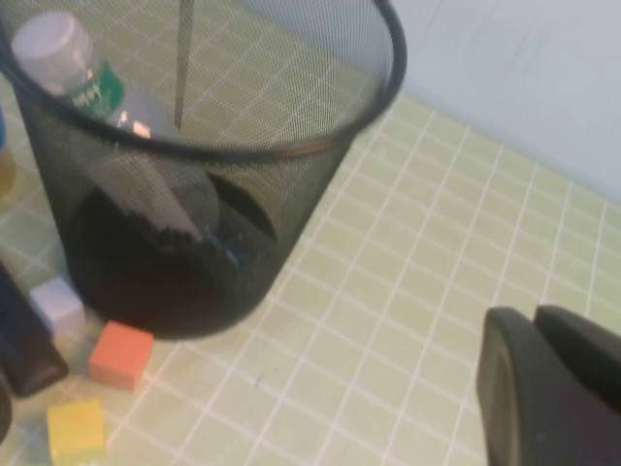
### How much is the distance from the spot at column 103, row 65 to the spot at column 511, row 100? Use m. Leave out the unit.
0.499

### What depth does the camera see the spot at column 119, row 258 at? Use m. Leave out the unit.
0.398

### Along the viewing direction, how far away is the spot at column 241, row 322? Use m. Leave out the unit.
0.525

